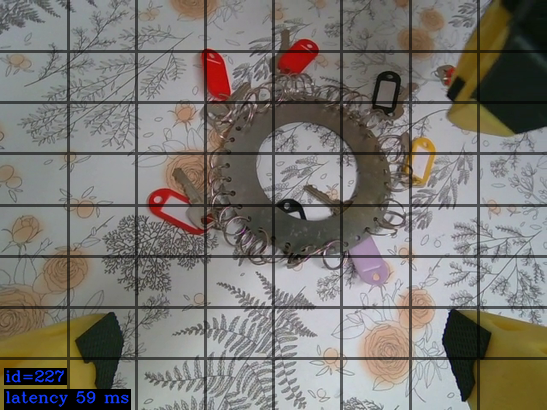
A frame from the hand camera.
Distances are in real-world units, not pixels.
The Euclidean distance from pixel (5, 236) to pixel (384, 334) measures 27.1 centimetres.
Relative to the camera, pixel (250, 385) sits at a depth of 21.8 centimetres.
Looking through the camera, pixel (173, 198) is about 24.4 centimetres away.
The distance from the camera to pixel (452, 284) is 26.3 centimetres.
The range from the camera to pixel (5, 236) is 22.0 centimetres.
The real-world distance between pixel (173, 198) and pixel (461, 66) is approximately 22.1 centimetres.
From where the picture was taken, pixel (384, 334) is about 24.2 centimetres away.
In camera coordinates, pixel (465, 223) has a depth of 28.1 centimetres.
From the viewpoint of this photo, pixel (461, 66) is 22.3 centimetres away.
